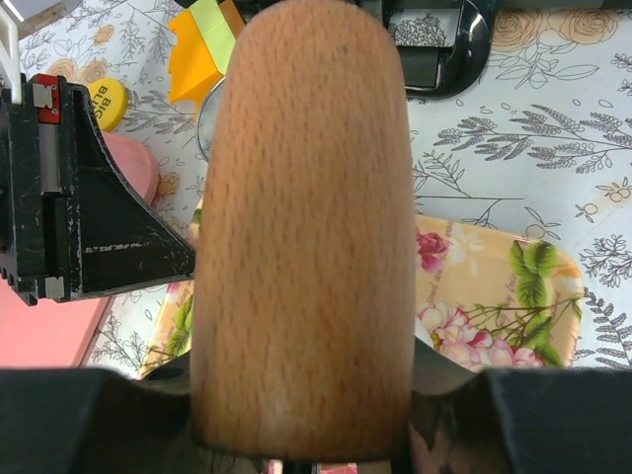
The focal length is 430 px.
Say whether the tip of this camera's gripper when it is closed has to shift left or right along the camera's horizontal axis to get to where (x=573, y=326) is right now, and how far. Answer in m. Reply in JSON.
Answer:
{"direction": "right", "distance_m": 0.111}

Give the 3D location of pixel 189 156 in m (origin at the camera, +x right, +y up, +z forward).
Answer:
(-0.089, 0.057, 0.300)

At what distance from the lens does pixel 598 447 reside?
0.03 metres

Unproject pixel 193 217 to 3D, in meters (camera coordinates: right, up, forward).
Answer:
(-0.076, 0.012, 0.264)

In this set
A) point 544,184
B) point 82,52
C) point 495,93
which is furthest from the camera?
point 82,52

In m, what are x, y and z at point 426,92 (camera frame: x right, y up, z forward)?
(0.062, 0.082, 0.241)

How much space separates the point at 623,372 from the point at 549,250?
0.18 metres

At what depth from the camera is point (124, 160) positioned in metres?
0.31

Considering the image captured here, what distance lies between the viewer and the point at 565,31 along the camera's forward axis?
236 mm

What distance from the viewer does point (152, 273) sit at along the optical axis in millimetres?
232

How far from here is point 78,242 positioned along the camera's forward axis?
19.5 cm

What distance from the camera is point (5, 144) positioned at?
0.17m

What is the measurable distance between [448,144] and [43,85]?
0.20m

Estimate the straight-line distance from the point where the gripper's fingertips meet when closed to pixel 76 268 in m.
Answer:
0.12

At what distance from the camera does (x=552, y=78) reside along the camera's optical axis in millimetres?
231

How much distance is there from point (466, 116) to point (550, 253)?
0.300ft

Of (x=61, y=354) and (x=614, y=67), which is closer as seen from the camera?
(x=614, y=67)

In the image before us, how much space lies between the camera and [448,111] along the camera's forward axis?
246mm

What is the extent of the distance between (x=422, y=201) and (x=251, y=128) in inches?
7.47

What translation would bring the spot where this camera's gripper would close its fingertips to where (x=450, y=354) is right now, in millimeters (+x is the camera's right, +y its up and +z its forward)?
(68, -38, 62)

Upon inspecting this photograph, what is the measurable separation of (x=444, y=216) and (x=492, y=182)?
0.101 ft

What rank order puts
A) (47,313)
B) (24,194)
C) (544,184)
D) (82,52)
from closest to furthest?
(24,194)
(544,184)
(47,313)
(82,52)

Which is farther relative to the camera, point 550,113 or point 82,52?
point 82,52

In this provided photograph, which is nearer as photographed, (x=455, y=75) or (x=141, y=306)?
(x=455, y=75)

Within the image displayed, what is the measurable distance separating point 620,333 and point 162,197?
27.7 cm

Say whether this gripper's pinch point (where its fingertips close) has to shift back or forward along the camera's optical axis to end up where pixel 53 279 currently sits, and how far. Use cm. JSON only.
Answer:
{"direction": "forward", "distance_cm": 3.1}

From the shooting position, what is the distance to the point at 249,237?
0.179 ft
